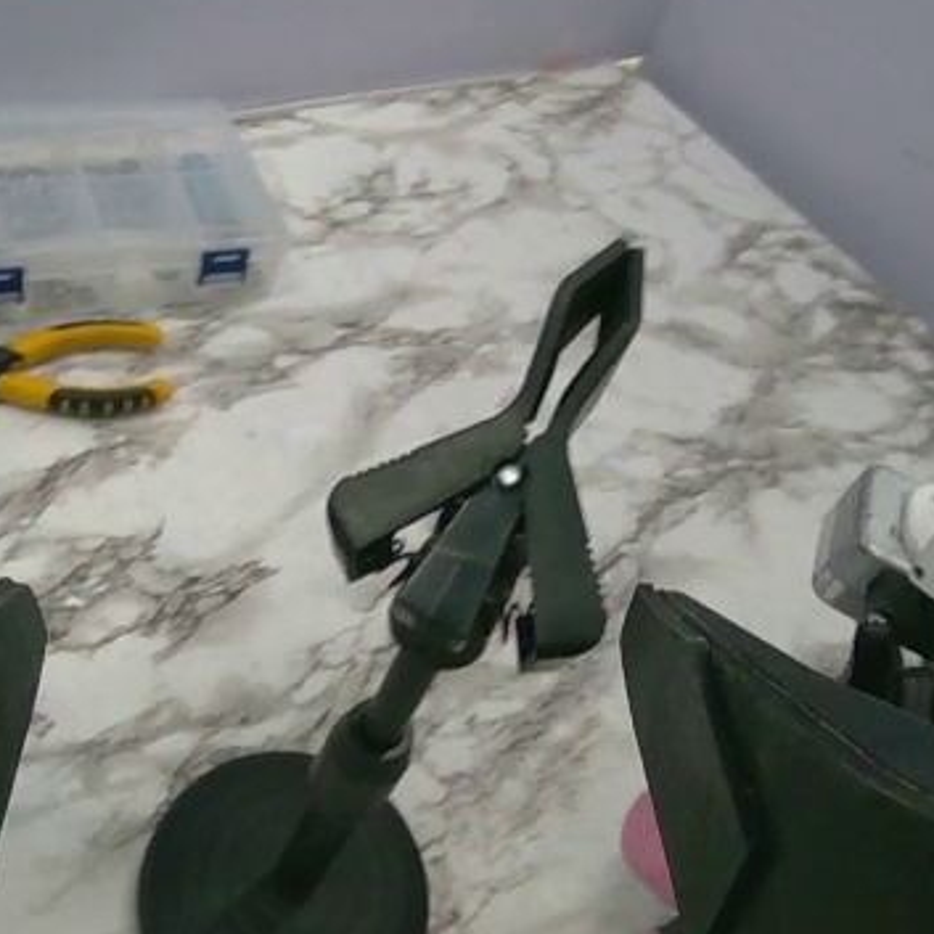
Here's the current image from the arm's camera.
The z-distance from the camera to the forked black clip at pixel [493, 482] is 17.9 centimetres.
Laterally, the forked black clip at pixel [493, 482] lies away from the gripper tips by 2.7 centimetres to the right.
